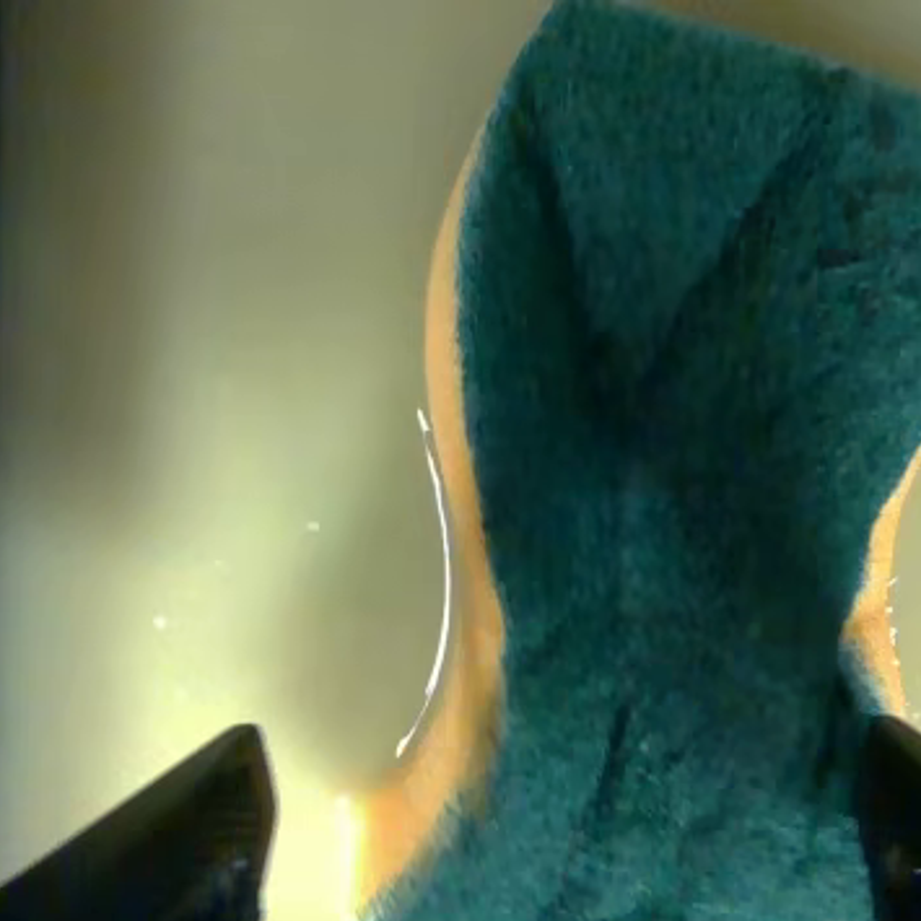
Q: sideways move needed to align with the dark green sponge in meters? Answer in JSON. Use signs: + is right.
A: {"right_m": 0.020}
